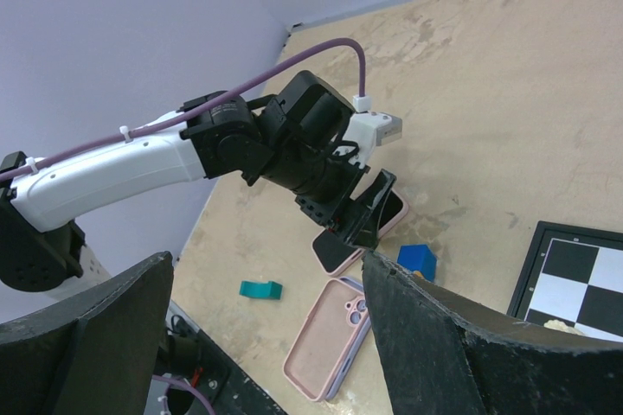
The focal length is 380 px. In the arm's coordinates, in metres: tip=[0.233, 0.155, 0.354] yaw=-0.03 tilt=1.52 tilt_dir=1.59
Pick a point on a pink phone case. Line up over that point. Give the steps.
Pink phone case: pixel (397, 218)
Going straight down, the gripper lands at: (520, 411)
Gap right in the image: about -0.054 m
Gap up in the image: about 0.238 m
Image right, in the arm's axes = (cos(yaw), sin(yaw)) = (cos(-0.03), sin(-0.03)) = (1.000, -0.030)
Image up, in the arm's axes = (-sin(yaw), cos(yaw)) = (0.030, 1.000)
Move = gap right * image right + gap up * image up = -0.054 * (1.000, -0.030) + 0.238 * (0.030, 1.000) = (-0.047, 0.240) m
Target = tip + move = (0.233, 0.155) + (-0.047, 0.240) = (0.186, 0.395) m
Length of the move = sqrt((-0.047)^2 + 0.240^2) = 0.245 m
Already lined up (within 0.02 m)? 0.245 >= 0.02, so no
